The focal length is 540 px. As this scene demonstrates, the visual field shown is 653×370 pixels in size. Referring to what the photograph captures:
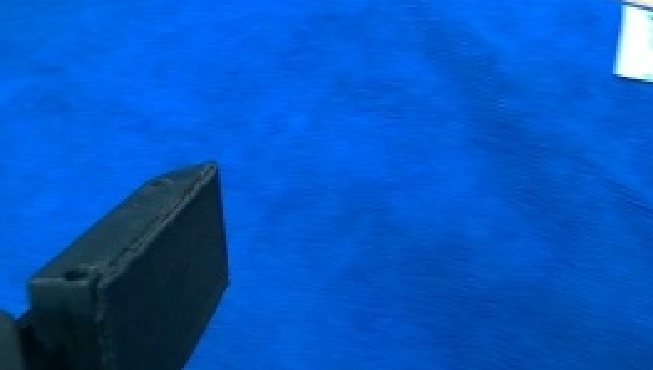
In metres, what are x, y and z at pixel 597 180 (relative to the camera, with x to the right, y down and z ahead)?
(0.077, -0.001, 0.144)

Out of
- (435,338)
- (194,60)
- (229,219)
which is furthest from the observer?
(194,60)

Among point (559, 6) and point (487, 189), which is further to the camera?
point (559, 6)

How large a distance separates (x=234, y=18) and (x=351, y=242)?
102 millimetres

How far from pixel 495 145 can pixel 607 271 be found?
0.047m

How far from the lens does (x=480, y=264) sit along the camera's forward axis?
139mm

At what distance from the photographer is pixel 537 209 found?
0.143m

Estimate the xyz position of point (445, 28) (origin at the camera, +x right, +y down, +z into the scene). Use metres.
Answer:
(0.042, -0.055, 0.183)

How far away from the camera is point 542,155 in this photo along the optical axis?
151 millimetres

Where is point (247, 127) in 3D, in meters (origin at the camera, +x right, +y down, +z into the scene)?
(-0.024, -0.018, 0.176)

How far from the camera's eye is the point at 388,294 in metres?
0.140

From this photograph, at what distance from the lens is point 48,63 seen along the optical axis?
0.206m

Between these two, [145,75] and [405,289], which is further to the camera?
[145,75]

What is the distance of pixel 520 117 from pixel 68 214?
0.453ft

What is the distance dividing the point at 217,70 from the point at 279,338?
3.80 inches

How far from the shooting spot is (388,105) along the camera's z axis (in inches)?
6.71

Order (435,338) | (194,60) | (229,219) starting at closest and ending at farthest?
(435,338), (229,219), (194,60)

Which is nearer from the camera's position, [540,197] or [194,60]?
[540,197]

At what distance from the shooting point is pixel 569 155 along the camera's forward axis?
0.149 metres

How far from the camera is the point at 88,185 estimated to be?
0.175 m

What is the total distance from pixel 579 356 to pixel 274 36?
142 millimetres

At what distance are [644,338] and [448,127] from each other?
78 millimetres

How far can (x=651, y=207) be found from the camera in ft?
0.449
